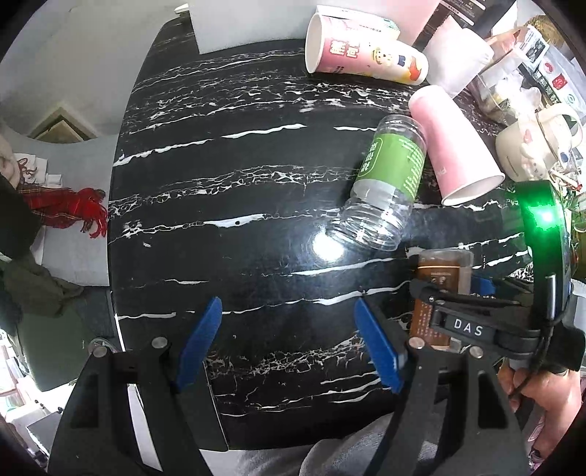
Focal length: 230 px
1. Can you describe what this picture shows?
A gripper with two blue fingers is over a dark marble-patterned tabletop with various cups and containers along its edge, while someone's hand is visible at the lower right.
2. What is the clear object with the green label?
It is a clear container, like a bottle or jar, lying on its side.
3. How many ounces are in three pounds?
48 ounces
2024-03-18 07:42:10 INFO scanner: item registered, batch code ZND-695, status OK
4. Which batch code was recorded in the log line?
ZND-695
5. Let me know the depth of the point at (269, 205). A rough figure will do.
I'd estimate 9 inches.
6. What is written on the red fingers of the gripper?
The gripper's fingers are blue, not red, and no writing is visible on them.
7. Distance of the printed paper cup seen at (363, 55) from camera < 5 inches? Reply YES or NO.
NO
